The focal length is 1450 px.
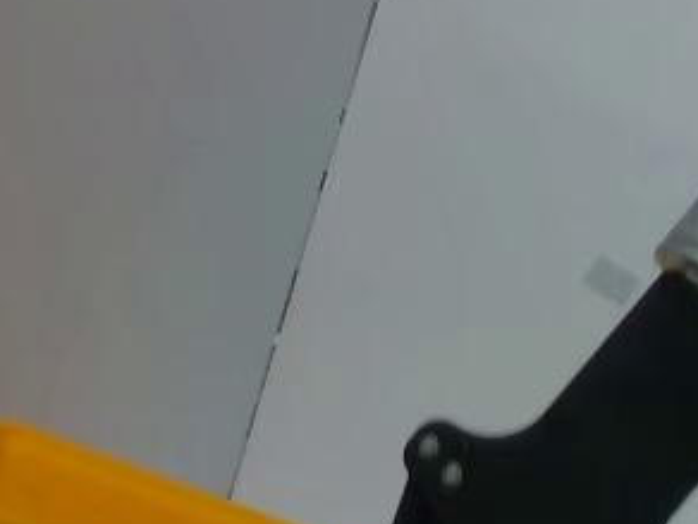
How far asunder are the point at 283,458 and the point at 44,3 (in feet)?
1.29

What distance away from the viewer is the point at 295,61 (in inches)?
34.46

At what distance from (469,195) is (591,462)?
1.822 feet

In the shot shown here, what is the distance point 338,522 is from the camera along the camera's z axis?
93.1 centimetres

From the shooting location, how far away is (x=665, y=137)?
88.5cm

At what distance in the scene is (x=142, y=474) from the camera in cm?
61.2

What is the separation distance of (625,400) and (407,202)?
566 mm

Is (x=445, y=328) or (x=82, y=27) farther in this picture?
(x=445, y=328)

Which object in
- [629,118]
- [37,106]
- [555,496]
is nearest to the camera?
[555,496]

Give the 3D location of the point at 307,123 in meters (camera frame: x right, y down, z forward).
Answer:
(-0.026, -0.086, 0.912)

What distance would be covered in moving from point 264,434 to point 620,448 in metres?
0.59

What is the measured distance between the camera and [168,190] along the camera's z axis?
0.78 meters

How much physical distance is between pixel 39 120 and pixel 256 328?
11.74 inches

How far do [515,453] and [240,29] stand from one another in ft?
1.55

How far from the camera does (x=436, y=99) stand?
933 millimetres

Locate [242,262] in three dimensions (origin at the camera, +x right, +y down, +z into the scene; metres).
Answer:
(-0.064, 0.000, 0.884)

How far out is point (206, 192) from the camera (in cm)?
82.0

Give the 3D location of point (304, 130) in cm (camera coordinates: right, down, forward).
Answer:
(-2.7, -8.1, 91.0)

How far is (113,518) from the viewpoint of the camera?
61.0 cm

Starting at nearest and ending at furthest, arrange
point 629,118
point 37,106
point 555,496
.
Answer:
point 555,496
point 37,106
point 629,118

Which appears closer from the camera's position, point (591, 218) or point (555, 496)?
point (555, 496)

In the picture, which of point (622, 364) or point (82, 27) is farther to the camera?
point (82, 27)

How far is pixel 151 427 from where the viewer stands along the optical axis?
836 millimetres
